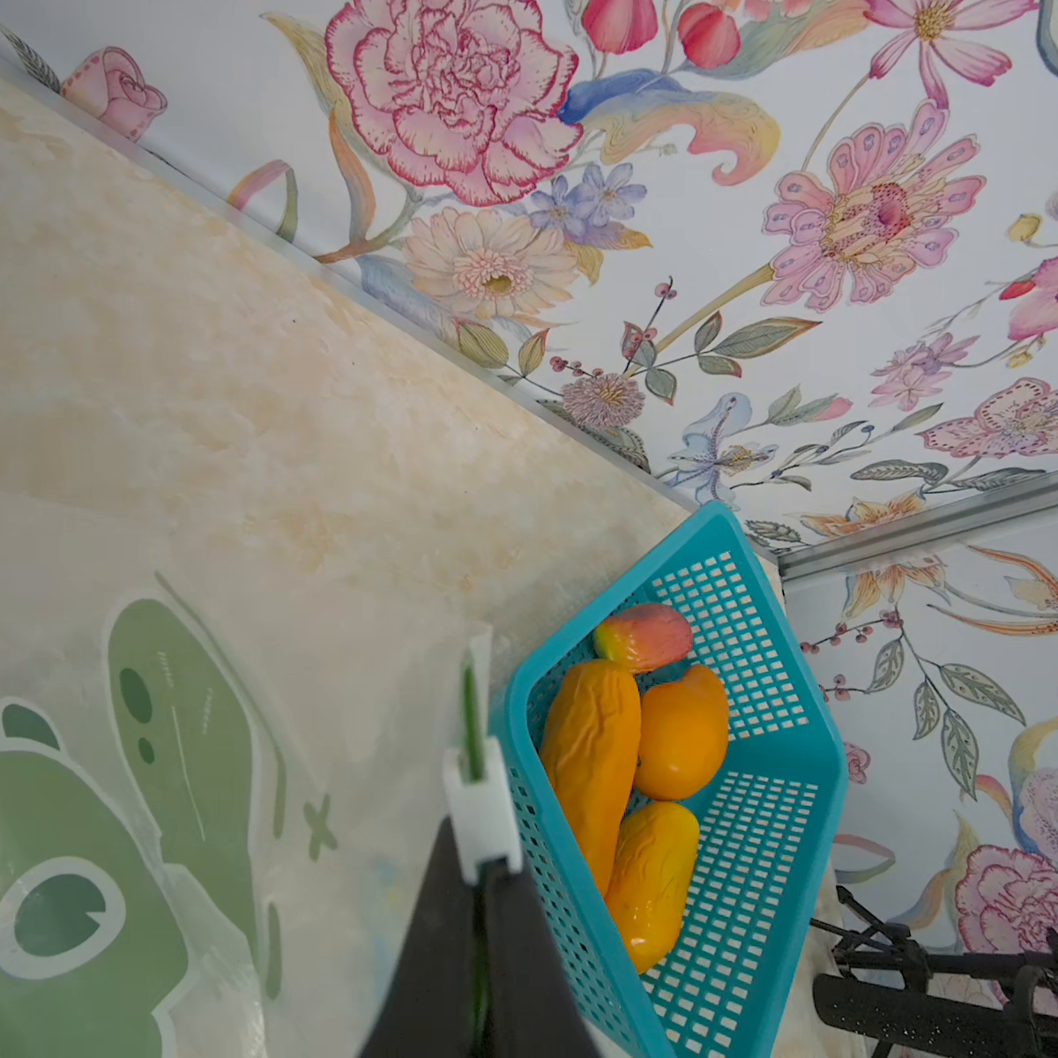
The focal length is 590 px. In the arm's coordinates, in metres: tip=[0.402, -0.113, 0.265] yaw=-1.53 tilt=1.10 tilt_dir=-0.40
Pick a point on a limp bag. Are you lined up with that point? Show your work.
Limp bag: pixel (42, 799)
Going straight down, the gripper lands at: (119, 844)
Offset right in the image ~ -0.033 m
Offset up in the image ~ 0.016 m
Image right, in the arm's axes = (cos(yaw), sin(yaw)) = (cos(-1.53), sin(-1.53)) = (0.041, -0.999)
Image up, in the arm's axes = (-sin(yaw), cos(yaw)) = (0.999, 0.041)
Move = offset right * image right + offset up * image up = -0.033 * (0.041, -0.999) + 0.016 * (0.999, 0.041) = (0.015, 0.034) m
Goal = tip + move = (0.402, -0.113) + (0.015, 0.034) = (0.417, -0.079) m
Length of the move = sqrt(0.015**2 + 0.034**2) = 0.037 m
Lined up (within 0.02 m)? 0.037 >= 0.02, so no
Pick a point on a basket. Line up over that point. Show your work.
Basket: pixel (707, 1001)
Going straight down, the gripper lands at: (119, 844)
Offset right in the image ~ 0.342 m
Offset up in the image ~ -0.086 m
Image right, in the arm's axes = (cos(yaw), sin(yaw)) = (cos(-1.53), sin(-1.53)) = (0.041, -0.999)
Image up, in the arm's axes = (-sin(yaw), cos(yaw)) = (0.999, 0.041)
Move = offset right * image right + offset up * image up = 0.342 * (0.041, -0.999) + (-0.086) * (0.999, 0.041) = (-0.072, -0.345) m
Goal = tip + move = (0.402, -0.113) + (-0.072, -0.345) = (0.330, -0.458) m
Length of the move = sqrt((-0.072)**2 + (-0.345)**2) = 0.352 m
Lined up before the move (within 0.02 m)? 0.352 >= 0.02, so no
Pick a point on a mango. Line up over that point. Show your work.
Mango: pixel (642, 637)
Going straight down, the gripper lands at: (119, 844)
Offset right in the image ~ 0.346 m
Offset up in the image ~ 0.140 m
Image right, in the arm's axes = (cos(yaw), sin(yaw)) = (cos(-1.53), sin(-1.53)) = (0.041, -0.999)
Image up, in the arm's axes = (-sin(yaw), cos(yaw)) = (0.999, 0.041)
Move = offset right * image right + offset up * image up = 0.346 * (0.041, -0.999) + 0.140 * (0.999, 0.041) = (0.154, -0.340) m
Goal = tip + move = (0.402, -0.113) + (0.154, -0.340) = (0.556, -0.453) m
Length of the move = sqrt(0.154**2 + (-0.340)**2) = 0.373 m
Lined up before the move (within 0.02 m)? 0.373 >= 0.02, so no
